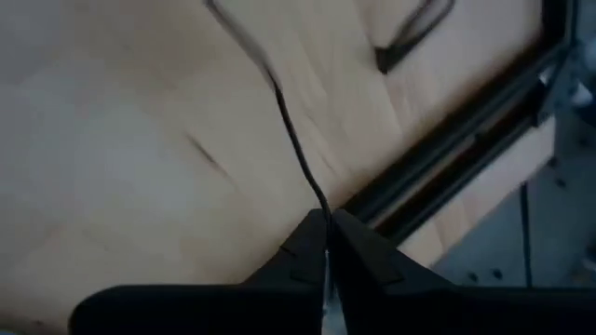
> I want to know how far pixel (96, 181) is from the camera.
15.7 centimetres
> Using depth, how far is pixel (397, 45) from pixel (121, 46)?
16.4 centimetres
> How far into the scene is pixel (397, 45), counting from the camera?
20.3 centimetres
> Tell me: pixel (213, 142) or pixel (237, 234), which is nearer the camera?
pixel (213, 142)
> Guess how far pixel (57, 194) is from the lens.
15.1 centimetres
